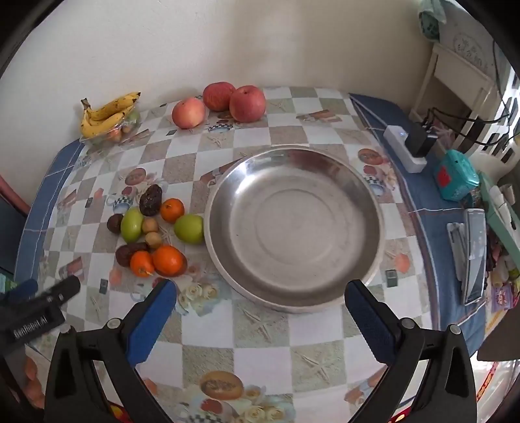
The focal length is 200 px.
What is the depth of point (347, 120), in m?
0.388
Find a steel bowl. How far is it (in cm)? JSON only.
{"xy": [293, 222], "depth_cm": 28.4}
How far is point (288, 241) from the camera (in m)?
0.272
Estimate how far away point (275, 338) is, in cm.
21.5
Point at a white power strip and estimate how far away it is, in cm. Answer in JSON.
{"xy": [394, 134], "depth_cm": 32.4}
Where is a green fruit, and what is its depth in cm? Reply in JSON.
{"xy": [188, 228], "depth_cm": 26.1}
